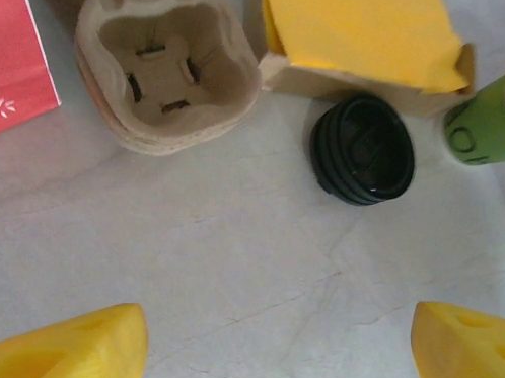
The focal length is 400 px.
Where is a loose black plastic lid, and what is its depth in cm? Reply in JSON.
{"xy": [362, 148], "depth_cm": 34.0}
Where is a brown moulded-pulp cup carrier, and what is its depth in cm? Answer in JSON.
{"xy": [164, 62], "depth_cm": 28.9}
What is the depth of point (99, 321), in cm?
8.0
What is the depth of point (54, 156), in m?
0.27
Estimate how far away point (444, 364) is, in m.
0.08
